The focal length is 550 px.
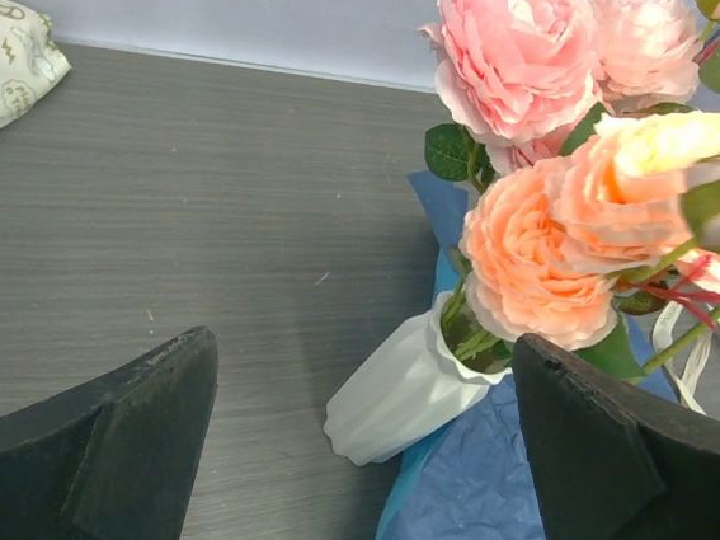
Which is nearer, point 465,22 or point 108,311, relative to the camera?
point 465,22

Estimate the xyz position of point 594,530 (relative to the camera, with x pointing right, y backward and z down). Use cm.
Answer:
(4.0, -9.2, 4.5)

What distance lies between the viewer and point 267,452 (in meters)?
0.510

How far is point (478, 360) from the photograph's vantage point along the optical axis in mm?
345

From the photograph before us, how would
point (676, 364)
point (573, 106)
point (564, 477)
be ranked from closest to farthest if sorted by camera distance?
1. point (564, 477)
2. point (573, 106)
3. point (676, 364)

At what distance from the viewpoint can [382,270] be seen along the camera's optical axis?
657mm

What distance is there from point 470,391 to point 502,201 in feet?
0.648

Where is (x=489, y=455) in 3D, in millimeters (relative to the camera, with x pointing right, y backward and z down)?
(138, -579, 198)

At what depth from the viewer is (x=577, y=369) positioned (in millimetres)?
108

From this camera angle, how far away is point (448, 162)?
282 mm

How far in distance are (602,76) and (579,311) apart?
0.134 m

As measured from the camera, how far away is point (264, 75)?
29.79 inches

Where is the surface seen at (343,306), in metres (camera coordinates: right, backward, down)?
(-0.018, -0.614, 0.041)

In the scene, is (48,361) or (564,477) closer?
(564,477)

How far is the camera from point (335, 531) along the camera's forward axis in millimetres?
494

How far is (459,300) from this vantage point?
1.110ft

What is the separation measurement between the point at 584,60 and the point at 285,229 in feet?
1.517

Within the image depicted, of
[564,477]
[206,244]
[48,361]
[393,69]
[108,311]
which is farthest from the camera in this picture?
[393,69]

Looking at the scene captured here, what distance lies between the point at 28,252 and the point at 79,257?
44 mm

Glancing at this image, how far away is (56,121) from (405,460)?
0.522 m

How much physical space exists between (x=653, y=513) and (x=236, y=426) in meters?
0.481

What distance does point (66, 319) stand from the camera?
51.2 cm
